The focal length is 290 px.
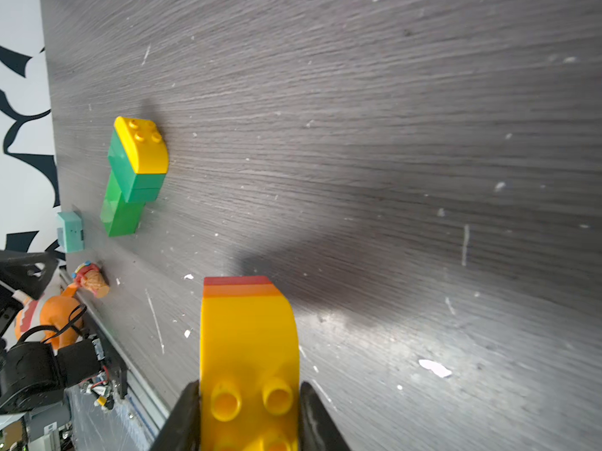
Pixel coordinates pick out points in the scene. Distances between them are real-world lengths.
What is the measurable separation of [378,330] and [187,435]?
112mm

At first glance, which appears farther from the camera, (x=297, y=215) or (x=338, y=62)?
(x=297, y=215)

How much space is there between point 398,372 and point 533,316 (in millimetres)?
63

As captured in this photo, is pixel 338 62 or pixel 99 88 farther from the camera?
pixel 99 88

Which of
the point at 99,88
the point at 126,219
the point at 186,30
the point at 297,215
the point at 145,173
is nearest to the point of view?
the point at 297,215

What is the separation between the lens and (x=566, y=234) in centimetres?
11.7

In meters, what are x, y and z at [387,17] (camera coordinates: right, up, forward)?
(0.038, 0.089, 0.142)

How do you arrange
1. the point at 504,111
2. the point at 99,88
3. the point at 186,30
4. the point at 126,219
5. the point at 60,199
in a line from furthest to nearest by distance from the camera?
the point at 60,199 > the point at 99,88 > the point at 126,219 > the point at 186,30 > the point at 504,111

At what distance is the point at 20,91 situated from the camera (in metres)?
0.515

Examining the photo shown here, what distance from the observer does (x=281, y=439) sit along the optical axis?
0.274 feet

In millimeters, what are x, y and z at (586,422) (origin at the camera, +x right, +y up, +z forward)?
(100, -66, 119)

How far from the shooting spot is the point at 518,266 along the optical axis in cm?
12.5

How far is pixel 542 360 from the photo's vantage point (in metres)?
0.124

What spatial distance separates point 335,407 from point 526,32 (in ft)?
0.627

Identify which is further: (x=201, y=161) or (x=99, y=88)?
(x=99, y=88)

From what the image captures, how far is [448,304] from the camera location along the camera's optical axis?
0.460ft

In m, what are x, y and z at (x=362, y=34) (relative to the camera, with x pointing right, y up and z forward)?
(0.029, 0.087, 0.149)

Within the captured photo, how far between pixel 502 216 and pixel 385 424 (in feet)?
0.384

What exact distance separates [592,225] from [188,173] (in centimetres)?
24.5

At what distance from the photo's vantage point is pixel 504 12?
0.120 meters

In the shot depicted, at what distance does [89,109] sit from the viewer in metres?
0.392

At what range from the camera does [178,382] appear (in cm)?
30.8

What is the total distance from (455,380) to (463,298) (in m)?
0.037
